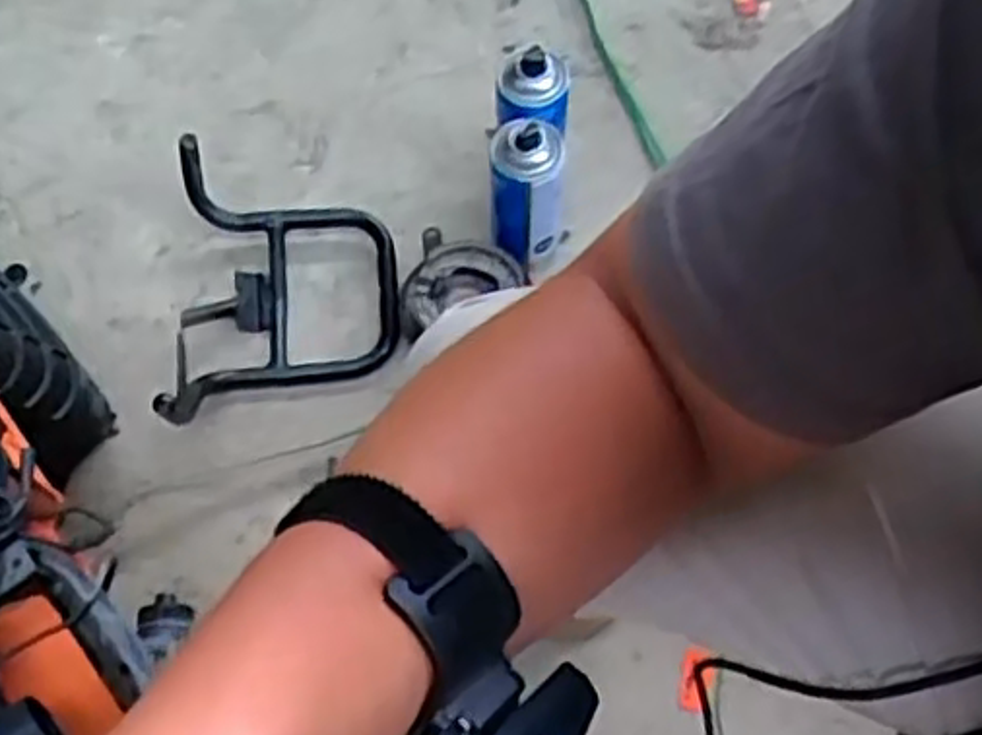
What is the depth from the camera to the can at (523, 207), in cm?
95.9
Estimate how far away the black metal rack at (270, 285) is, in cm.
97.4
